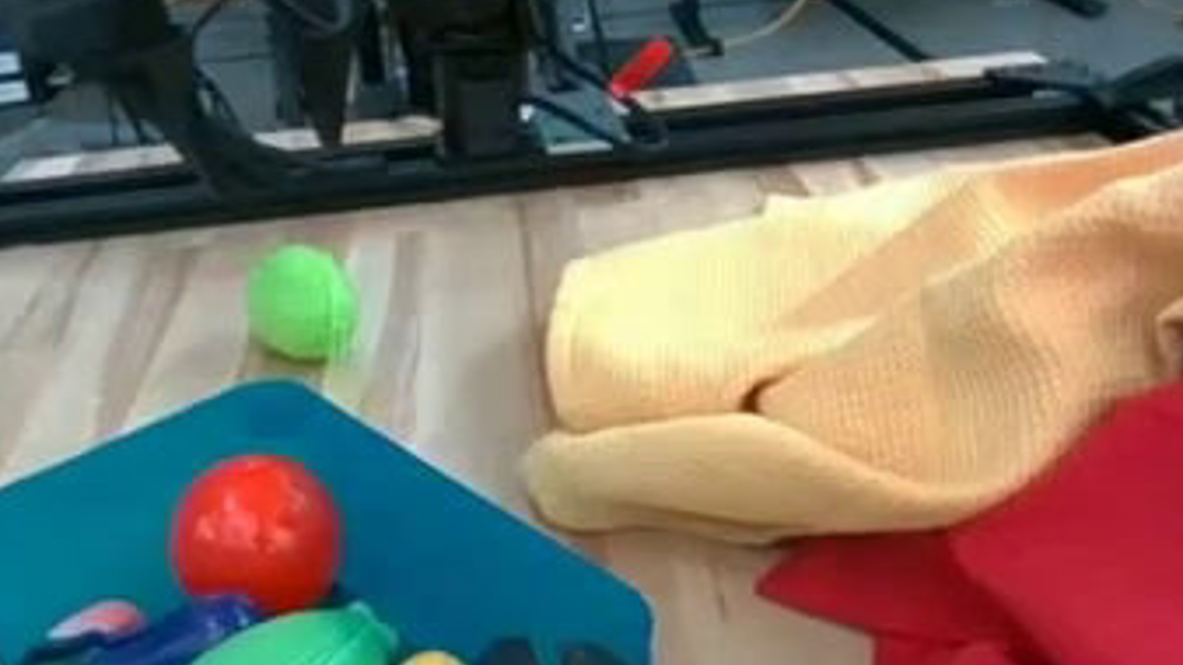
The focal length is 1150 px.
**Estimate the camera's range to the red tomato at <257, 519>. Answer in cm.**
Maybe 33.1cm.

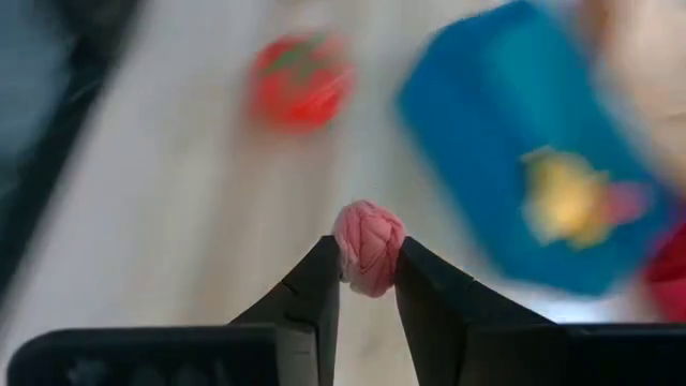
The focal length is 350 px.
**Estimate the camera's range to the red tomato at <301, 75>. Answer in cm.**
Maybe 18.8cm.

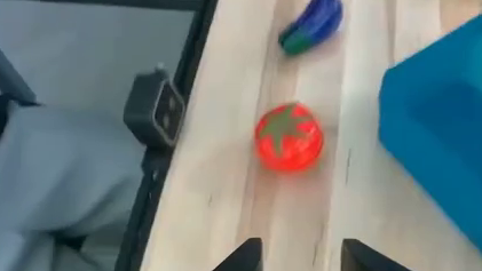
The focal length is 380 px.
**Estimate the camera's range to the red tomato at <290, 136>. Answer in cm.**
Maybe 27.6cm.

